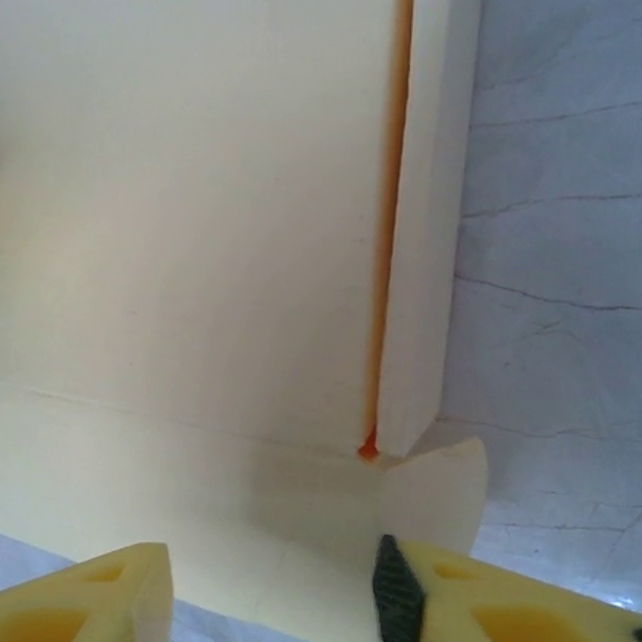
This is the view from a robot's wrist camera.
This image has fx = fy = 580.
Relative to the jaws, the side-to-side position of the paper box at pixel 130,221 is 1.1 inches to the left.
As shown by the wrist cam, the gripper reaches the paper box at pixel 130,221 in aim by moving up.
